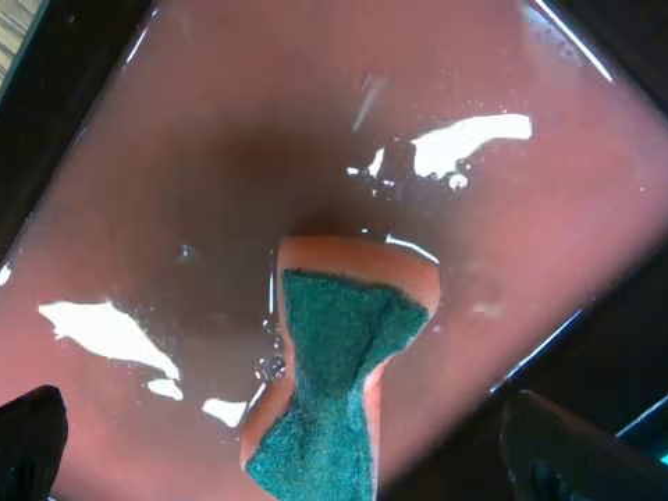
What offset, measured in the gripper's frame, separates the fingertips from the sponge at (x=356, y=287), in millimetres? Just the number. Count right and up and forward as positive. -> (+21, +7, +40)
